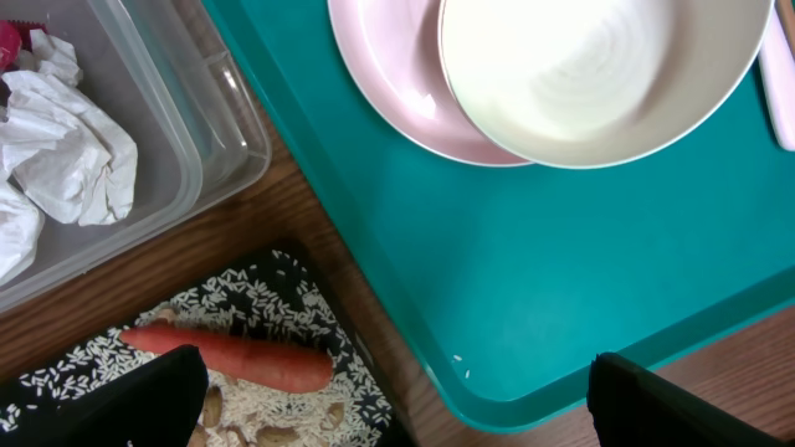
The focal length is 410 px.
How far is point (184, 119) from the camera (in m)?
0.227
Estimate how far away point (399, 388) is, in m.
0.289
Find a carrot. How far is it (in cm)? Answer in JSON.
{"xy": [293, 370], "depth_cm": 24.5}
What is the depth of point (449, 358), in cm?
27.8
